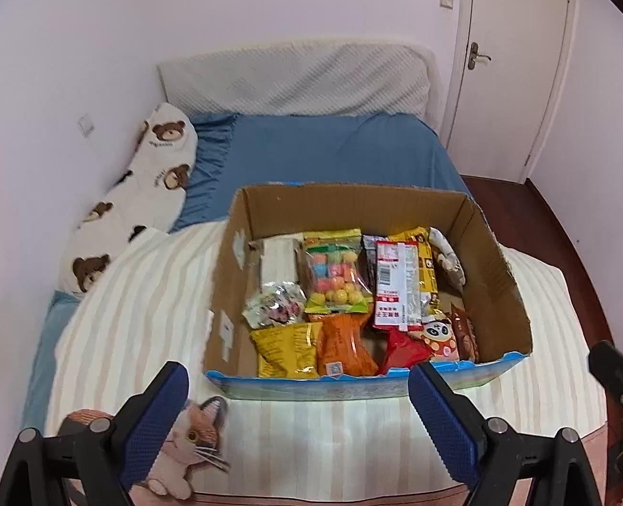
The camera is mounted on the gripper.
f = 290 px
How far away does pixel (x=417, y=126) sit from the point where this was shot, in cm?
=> 148.7 centimetres
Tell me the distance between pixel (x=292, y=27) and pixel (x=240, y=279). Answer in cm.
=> 150.3 centimetres
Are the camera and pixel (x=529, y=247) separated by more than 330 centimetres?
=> No
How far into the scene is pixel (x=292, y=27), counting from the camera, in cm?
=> 122.1 centimetres
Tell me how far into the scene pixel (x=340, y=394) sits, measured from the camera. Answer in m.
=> 0.270 metres
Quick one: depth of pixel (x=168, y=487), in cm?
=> 22.3 centimetres
